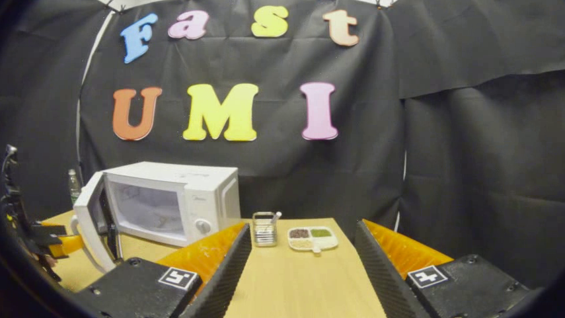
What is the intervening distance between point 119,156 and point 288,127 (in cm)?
89.0

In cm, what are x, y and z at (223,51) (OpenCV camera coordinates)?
(-31.2, -61.3, 92.7)

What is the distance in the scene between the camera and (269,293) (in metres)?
0.40

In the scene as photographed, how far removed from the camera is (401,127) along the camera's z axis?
36.95 inches

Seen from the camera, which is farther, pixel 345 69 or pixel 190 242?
pixel 345 69

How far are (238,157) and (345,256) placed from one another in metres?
0.65

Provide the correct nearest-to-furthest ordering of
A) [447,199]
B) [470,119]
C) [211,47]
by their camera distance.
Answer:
[470,119]
[447,199]
[211,47]

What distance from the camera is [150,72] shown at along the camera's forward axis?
86.5 centimetres

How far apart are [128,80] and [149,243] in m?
0.91

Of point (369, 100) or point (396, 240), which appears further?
point (369, 100)

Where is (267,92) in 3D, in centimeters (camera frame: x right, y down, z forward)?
(-7.2, -35.2, 95.3)

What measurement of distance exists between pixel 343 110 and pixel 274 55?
46.6cm

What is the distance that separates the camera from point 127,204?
2.018 ft

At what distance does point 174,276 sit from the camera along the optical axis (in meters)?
0.07

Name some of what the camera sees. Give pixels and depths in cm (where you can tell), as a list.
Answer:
- wire basket (265, 228)
- microwave oven (180, 199): 52.2 cm

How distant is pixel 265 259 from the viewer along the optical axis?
55.9 centimetres

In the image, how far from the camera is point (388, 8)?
88.9cm

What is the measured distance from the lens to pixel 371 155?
0.97 meters
